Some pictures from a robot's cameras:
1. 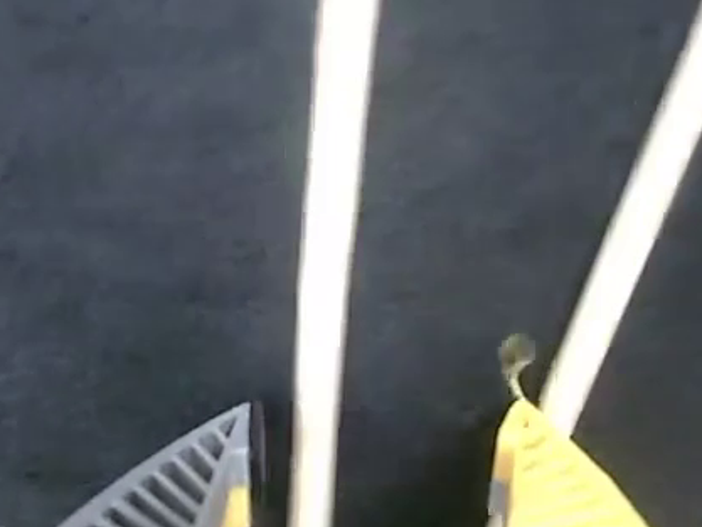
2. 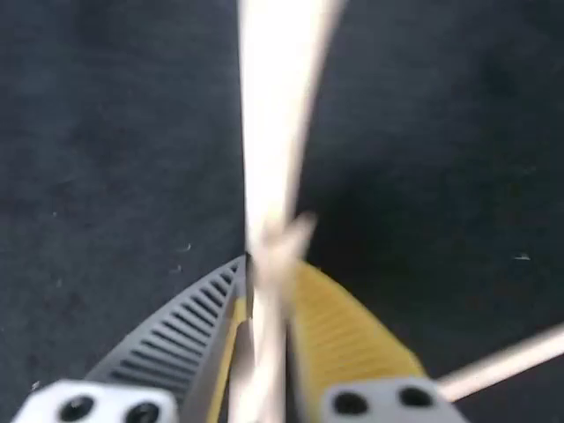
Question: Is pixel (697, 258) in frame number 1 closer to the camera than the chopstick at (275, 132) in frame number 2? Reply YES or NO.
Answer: NO

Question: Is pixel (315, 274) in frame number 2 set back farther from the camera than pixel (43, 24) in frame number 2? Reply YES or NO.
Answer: YES

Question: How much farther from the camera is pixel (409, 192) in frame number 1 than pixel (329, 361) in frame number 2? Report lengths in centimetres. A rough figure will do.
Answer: 3cm

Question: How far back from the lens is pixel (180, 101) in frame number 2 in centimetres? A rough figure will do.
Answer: 10cm

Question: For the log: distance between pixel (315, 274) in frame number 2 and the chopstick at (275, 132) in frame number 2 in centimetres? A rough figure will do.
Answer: 4cm

